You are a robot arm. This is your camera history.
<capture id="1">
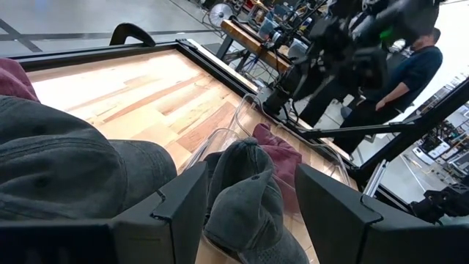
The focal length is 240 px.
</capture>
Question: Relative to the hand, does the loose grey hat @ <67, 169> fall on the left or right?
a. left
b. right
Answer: a.

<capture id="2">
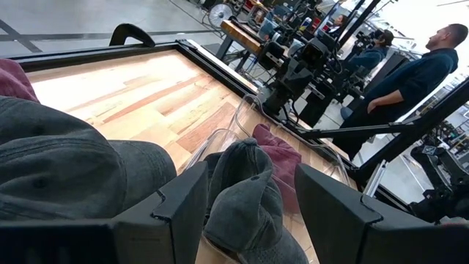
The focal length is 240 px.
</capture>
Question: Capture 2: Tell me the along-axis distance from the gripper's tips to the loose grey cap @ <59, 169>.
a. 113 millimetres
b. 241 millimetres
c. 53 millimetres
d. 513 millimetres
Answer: a.

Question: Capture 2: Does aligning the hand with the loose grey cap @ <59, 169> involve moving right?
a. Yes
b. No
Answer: b.

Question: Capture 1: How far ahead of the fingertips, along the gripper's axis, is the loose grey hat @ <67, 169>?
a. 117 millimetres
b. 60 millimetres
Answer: a.

